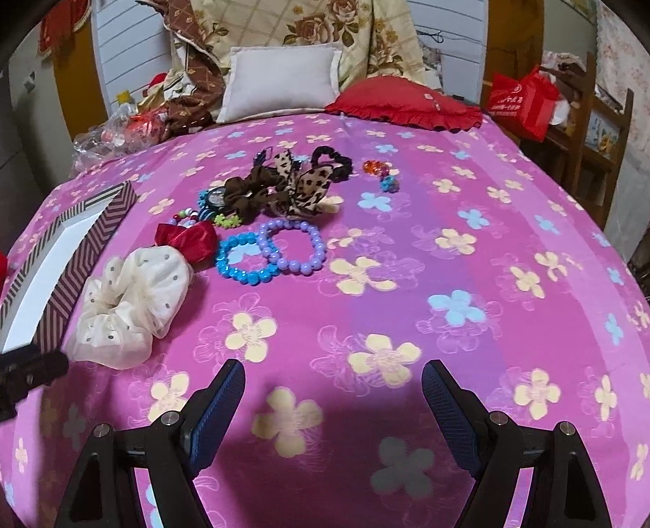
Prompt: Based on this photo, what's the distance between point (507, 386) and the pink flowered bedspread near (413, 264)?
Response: ~4.9in

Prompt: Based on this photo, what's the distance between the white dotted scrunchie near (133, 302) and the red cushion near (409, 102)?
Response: ~25.1in

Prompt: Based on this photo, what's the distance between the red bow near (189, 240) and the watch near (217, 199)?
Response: ~3.1in

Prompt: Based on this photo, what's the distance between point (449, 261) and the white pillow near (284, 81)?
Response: ~32.8in

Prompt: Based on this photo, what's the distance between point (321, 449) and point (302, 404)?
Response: ~1.2in

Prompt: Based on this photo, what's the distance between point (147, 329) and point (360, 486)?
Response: ~6.5in

